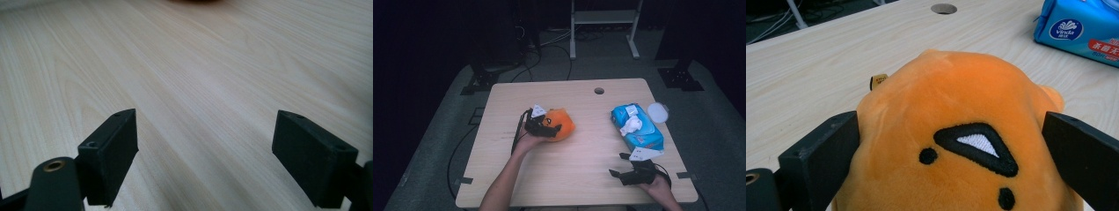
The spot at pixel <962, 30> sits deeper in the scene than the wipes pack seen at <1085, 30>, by 66 mm.
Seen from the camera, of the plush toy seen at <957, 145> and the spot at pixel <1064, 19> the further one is the spot at pixel <1064, 19>.
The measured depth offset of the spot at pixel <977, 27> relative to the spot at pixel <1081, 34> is 69 mm.
